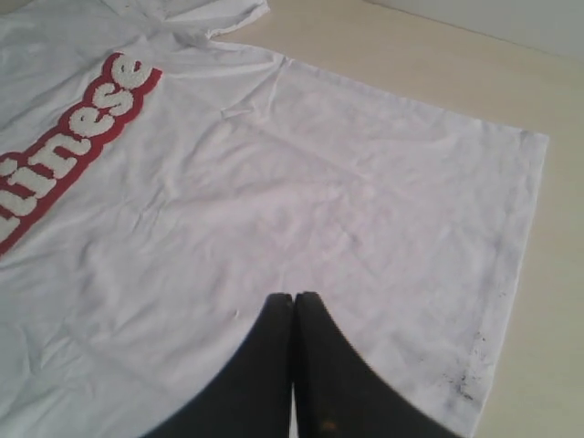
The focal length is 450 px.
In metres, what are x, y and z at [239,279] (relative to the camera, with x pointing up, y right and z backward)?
(-0.066, -0.043, -0.382)

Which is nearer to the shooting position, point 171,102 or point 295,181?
point 295,181

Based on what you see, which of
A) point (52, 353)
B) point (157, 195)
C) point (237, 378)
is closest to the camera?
point (237, 378)

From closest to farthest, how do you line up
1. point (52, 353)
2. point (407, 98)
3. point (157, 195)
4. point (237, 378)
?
point (237, 378), point (52, 353), point (157, 195), point (407, 98)

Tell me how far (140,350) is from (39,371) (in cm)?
7.7

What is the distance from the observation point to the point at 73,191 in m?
0.427

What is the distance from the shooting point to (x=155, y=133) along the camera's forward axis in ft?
1.514

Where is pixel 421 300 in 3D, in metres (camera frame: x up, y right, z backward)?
(-0.081, 0.107, -0.370)

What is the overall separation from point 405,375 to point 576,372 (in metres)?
0.128

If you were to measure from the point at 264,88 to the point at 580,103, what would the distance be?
1.084 feet

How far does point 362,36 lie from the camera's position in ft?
1.738

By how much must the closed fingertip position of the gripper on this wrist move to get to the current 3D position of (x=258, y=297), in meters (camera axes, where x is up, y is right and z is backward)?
(-0.046, -0.028, -0.254)

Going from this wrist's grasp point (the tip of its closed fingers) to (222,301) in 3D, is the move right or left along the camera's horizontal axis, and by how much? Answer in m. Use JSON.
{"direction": "left", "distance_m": 0.058}

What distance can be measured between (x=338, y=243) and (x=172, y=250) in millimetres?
147

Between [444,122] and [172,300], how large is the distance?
315 millimetres

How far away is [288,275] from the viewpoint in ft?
1.258

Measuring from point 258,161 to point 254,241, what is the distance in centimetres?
8.7

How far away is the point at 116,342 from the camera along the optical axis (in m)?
0.358

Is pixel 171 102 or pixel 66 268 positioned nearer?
pixel 66 268

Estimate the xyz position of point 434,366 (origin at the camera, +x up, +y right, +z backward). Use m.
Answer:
(-0.125, 0.110, -0.344)

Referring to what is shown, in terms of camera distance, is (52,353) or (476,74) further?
(476,74)

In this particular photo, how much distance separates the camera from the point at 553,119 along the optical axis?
18.11 inches

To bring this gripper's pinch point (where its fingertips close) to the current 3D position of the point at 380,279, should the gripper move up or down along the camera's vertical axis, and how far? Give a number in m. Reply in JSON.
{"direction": "down", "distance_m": 0.032}

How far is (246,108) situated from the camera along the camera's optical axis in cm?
47.7

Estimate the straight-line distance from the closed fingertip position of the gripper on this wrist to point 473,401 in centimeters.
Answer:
27.2

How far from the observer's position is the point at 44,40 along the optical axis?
20.99 inches

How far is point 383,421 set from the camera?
0.210ft
